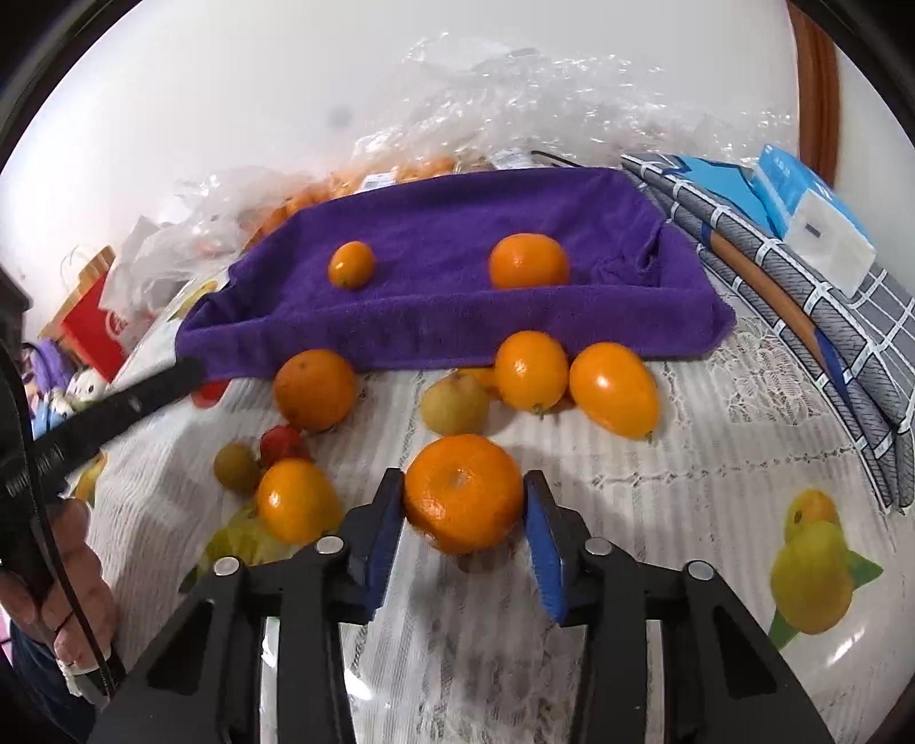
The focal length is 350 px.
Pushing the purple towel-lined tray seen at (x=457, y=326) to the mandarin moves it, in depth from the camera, closer
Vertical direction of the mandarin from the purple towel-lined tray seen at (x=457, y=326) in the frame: down
